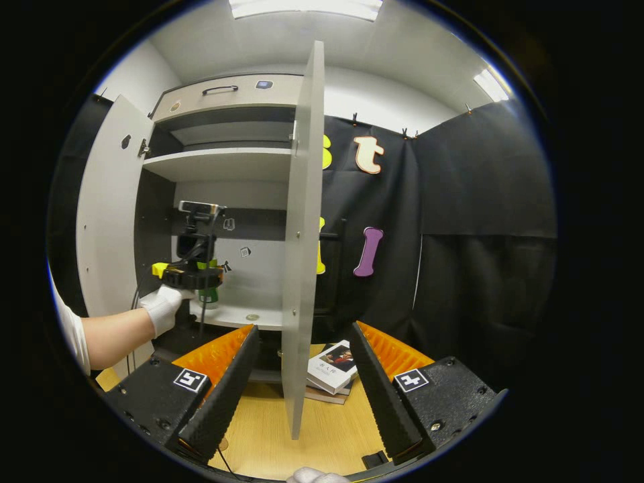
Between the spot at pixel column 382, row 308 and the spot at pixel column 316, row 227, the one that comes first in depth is the spot at pixel column 316, row 227.
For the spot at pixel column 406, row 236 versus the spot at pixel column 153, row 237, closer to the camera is the spot at pixel column 153, row 237.
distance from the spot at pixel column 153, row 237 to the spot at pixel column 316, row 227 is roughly 655 mm
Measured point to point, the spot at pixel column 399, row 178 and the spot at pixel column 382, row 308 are 831 mm apart.
